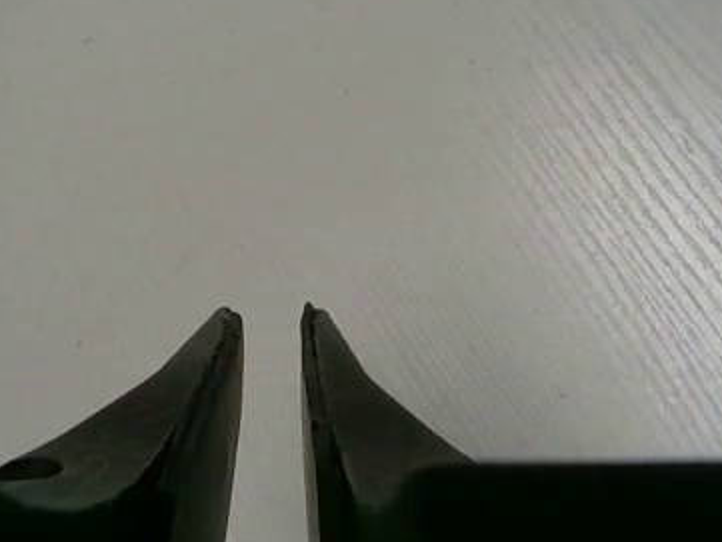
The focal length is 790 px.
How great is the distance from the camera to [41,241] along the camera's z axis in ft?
1.17

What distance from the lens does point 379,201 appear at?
306 millimetres

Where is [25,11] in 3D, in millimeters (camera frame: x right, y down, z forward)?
(-171, -133, 382)

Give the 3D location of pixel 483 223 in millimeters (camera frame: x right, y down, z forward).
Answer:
(44, -18, 292)

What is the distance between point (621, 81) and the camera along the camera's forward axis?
0.28 metres

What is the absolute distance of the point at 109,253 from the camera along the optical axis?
1.126ft

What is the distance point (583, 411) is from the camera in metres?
0.27

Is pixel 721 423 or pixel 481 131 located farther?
pixel 481 131

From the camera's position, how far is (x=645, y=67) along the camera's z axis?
281 mm

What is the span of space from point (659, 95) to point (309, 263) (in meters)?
0.14

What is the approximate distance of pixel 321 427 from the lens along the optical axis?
0.09 metres

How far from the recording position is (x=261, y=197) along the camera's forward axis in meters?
0.32

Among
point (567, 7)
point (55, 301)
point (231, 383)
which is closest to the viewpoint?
point (231, 383)

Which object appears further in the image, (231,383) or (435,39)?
(435,39)

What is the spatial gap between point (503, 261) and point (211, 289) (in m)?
0.12

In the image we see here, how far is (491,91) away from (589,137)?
0.133 feet

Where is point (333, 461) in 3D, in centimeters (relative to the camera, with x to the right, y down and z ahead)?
(-0.3, 1.9, 8.1)

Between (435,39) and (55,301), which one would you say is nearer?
(435,39)

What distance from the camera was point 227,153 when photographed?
0.33m

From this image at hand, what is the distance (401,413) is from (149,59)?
0.30 metres

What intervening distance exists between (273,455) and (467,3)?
0.629ft

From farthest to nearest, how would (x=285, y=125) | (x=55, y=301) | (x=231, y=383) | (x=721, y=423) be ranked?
(x=55, y=301) → (x=285, y=125) → (x=721, y=423) → (x=231, y=383)
